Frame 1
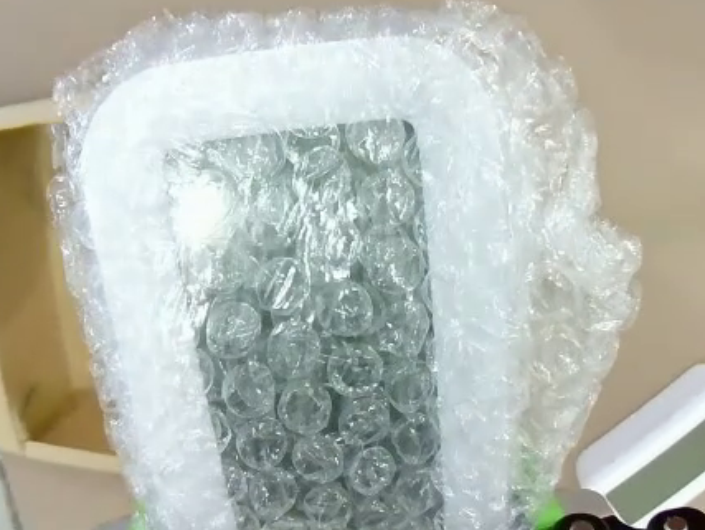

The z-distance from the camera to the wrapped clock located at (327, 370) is 9.6 centimetres.
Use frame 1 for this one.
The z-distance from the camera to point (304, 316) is 9.4 centimetres.
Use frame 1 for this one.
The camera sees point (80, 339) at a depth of 44.5 centimetres.
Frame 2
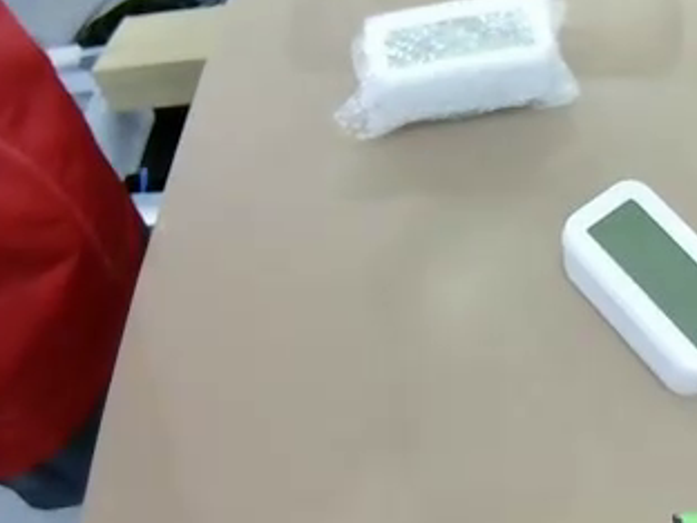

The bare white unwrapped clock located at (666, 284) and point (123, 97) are 154.3 centimetres apart.
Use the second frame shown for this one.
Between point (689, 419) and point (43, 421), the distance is 54.5 centimetres.
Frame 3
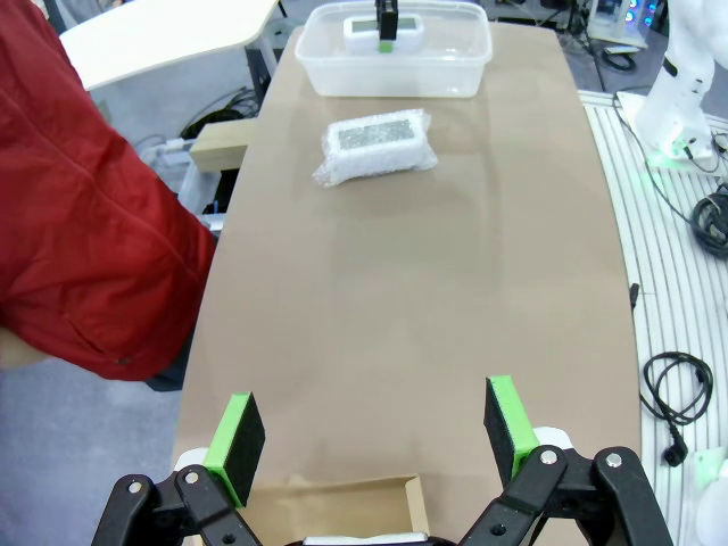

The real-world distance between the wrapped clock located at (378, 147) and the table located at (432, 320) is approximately 25.4 centimetres.
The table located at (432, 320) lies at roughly 51.2 centimetres from the camera.
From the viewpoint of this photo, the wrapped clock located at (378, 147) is 56.8 centimetres away.
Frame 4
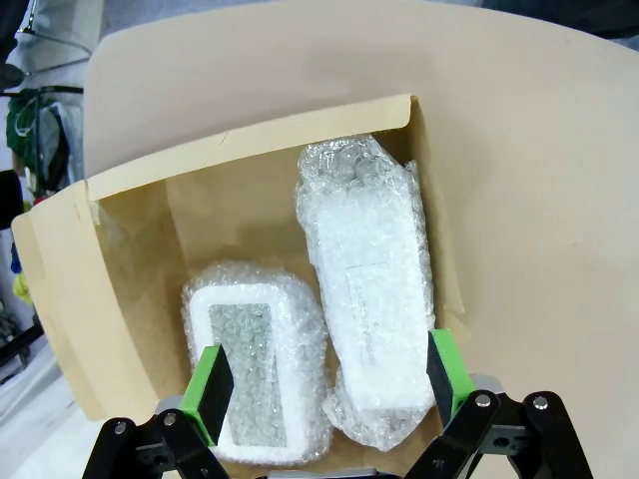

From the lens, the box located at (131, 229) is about 21.8 centimetres away.
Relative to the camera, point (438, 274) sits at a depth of 17.9 centimetres.
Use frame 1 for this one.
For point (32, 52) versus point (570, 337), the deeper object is point (32, 52).
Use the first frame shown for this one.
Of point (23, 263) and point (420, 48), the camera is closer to point (420, 48).
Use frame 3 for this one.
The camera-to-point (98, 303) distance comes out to 51.7 centimetres.
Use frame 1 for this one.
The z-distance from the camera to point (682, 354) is 39.6 centimetres.
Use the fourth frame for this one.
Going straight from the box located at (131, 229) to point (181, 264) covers 6.0 centimetres.
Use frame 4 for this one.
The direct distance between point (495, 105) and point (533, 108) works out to 2.9 centimetres.
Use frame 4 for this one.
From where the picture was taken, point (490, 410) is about 9.0 centimetres away.
